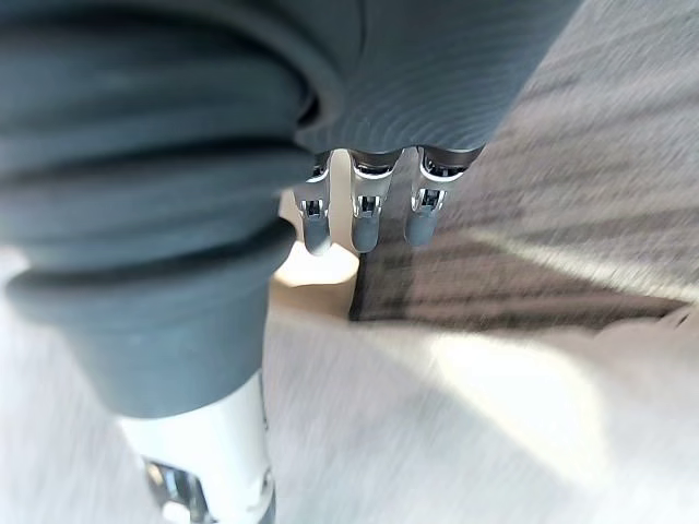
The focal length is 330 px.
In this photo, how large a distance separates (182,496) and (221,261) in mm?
50

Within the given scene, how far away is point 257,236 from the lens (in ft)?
0.202

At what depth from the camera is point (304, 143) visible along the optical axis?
7.8 cm

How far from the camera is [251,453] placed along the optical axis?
75 millimetres

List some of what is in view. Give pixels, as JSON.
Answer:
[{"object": "cushion", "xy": [458, 438]}]

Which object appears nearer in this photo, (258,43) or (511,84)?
(258,43)

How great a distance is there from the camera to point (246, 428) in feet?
0.241

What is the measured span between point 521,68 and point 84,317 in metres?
0.094

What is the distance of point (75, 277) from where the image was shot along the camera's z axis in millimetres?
51

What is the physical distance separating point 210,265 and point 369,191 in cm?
11.6

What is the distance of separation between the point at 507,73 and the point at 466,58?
0.041 ft

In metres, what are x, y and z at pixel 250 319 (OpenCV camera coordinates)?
(-0.018, 0.009, 0.068)

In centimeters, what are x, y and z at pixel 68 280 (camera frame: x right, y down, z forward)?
(-4.2, 0.1, 5.1)

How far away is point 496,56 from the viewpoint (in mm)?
64

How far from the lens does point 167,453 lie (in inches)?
2.55

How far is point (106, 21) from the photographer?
0.124 feet

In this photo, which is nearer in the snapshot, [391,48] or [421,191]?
[391,48]
